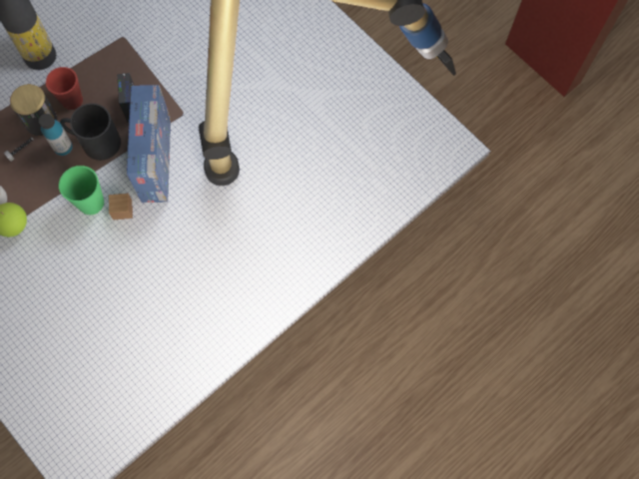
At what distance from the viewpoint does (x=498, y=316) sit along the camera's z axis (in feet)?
8.725

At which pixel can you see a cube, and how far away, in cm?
(120, 207), 182.8 cm

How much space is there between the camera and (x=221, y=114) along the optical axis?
5.317ft

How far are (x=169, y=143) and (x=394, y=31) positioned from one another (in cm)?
135.2

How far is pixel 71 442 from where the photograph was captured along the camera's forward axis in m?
1.703

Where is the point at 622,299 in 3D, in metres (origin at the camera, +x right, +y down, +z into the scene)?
(0.948, 0.189, 2.681)

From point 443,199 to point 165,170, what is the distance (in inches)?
47.25

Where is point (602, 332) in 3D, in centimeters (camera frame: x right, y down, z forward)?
(87.4, 28.8, 264.4)

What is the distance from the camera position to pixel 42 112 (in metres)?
1.850

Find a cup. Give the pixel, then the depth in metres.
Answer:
(81, 189), 1.861 metres

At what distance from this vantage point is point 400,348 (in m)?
2.623

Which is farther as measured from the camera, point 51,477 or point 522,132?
point 522,132

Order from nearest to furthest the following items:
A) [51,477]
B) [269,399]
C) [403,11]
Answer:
[403,11]
[51,477]
[269,399]

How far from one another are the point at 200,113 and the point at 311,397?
1.012m

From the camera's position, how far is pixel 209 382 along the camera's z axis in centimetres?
174.5

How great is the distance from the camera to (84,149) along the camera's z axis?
1876 mm

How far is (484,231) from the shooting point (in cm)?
275.5

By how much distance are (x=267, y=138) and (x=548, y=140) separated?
1291 millimetres

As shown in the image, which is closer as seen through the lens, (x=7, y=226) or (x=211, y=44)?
(x=211, y=44)
